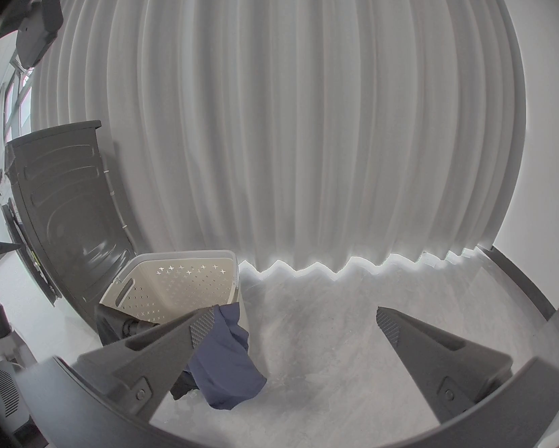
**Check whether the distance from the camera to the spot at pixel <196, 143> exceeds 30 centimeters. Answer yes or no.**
yes

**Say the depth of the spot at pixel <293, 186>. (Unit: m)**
0.700 meters

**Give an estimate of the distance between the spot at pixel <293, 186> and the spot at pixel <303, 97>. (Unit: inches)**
13.1 inches

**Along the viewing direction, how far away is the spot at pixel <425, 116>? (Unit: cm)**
52.9 centimeters

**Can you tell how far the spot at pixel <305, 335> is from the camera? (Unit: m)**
0.600 meters

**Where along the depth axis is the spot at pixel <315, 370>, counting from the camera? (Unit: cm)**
47.5 centimeters

